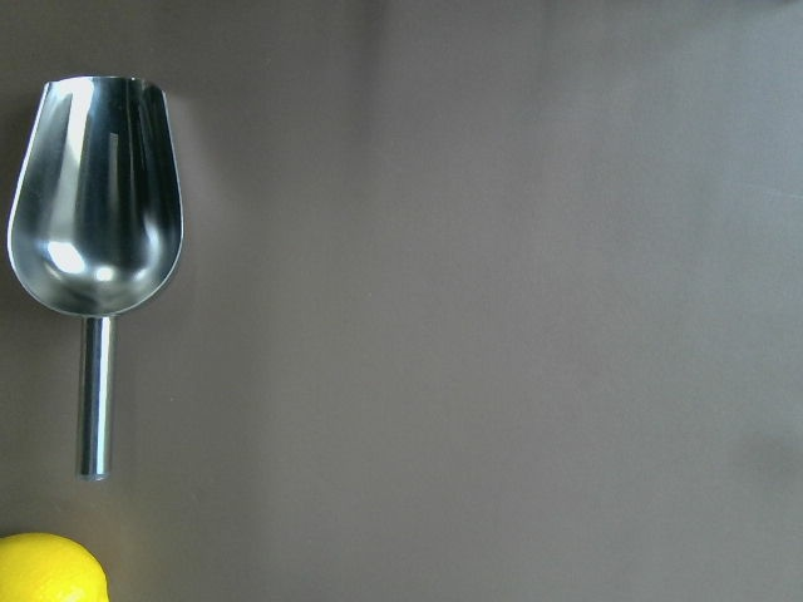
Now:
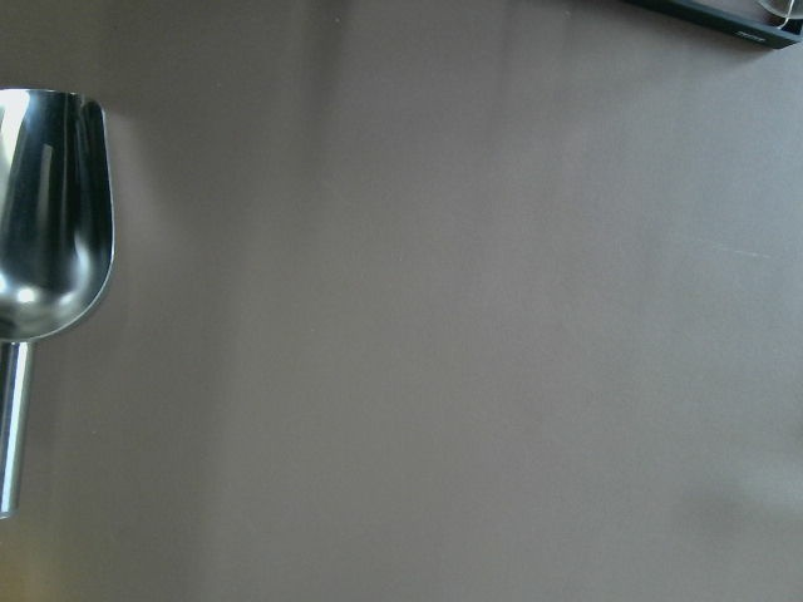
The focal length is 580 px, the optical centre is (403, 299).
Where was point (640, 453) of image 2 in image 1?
[696, 401]
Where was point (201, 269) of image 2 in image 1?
[263, 240]
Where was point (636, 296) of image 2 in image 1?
[689, 246]
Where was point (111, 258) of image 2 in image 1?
[181, 234]
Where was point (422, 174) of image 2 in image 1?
[470, 136]
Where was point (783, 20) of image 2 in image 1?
out of view
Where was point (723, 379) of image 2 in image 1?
[779, 325]
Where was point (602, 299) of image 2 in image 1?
[654, 250]
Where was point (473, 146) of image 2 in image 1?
[520, 104]
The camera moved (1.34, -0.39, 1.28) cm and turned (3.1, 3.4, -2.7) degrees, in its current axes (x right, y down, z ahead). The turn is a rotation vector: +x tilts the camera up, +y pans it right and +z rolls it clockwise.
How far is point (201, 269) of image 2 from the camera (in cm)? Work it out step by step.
Same point in image 1: (263, 240)
Lens distortion: small
Without the rotation = (263, 240) rotated by (-3.1, -3.4, 2.7) degrees = (229, 263)
Disparity in x = 229 − 201 = 28 px
Pixels from centre = 229 − 403 = -174 px
Depth = (focal length × move right − pixels from centre × move ahead) ÷ disparity = (580 × 1.34 − (-174) × 1.28) ÷ 28 = (777.2 − (-222.72)) ÷ 28 = 999.92 ÷ 28 = 35.7 cm
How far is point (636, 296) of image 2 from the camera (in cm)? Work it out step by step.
Same point in image 1: (689, 246)
Lens distortion: small
Without the rotation = (689, 246) rotated by (-3.1, -3.4, 2.7) degrees = (648, 291)
Disparity in x = 648 − 636 = 12 px
Pixels from centre = 648 − 403 = 245 px
Depth = (focal length × move right − pixels from centre × move ahead) ÷ disparity = (580 × 1.34 − 245 × 1.28) ÷ 12 = (777.2 − 313.6) ÷ 12 = 463.6 ÷ 12 = 38.6 cm
